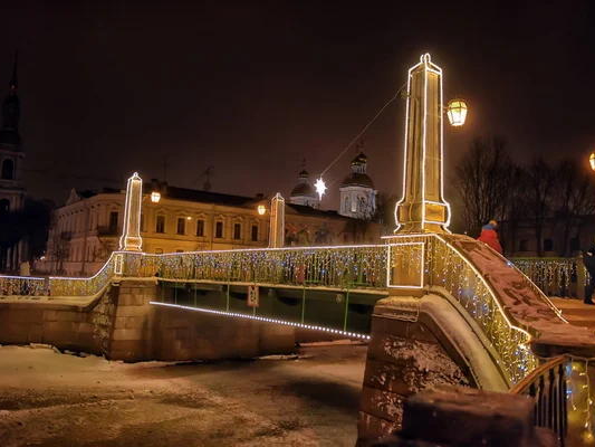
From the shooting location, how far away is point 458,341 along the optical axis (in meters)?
7.72

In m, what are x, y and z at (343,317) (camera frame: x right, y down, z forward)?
(1.02, 2.10, 11.90)

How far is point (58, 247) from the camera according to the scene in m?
58.6

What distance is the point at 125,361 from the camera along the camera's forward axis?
2086 centimetres

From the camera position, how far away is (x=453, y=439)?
2.96 meters

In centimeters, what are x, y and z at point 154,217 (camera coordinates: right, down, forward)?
(-1357, -58, 5098)

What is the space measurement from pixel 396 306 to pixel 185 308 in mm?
13275

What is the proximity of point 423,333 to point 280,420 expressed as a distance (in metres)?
7.81

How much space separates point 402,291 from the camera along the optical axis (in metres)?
9.11

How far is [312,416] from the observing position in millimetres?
15327

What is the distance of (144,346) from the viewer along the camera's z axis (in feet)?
70.5

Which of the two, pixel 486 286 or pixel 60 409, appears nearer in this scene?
pixel 486 286

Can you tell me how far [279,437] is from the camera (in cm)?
1316

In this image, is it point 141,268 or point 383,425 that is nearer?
point 383,425

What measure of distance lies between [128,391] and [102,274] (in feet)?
25.1

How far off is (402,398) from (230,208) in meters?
48.0

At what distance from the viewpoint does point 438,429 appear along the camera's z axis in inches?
118

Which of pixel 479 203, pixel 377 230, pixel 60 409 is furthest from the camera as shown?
pixel 377 230

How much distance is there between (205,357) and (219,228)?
107 feet

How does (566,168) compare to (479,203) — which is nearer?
(479,203)

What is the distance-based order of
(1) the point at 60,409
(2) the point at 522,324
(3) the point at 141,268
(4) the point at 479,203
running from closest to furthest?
(2) the point at 522,324
(1) the point at 60,409
(3) the point at 141,268
(4) the point at 479,203

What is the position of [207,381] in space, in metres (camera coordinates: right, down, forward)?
(-3.23, 5.64, 19.17)

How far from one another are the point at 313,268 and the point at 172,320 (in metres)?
11.5
